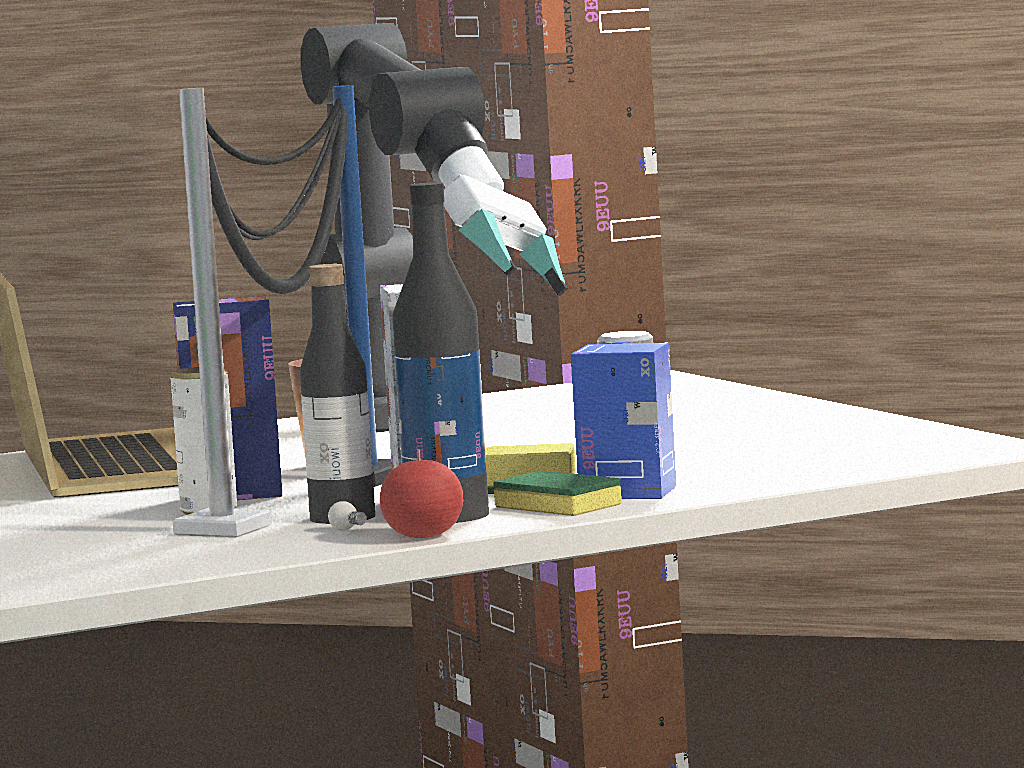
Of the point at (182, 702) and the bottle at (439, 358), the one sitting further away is the point at (182, 702).
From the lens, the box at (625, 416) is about 2.93 m away.
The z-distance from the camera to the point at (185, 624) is 6.97 m.
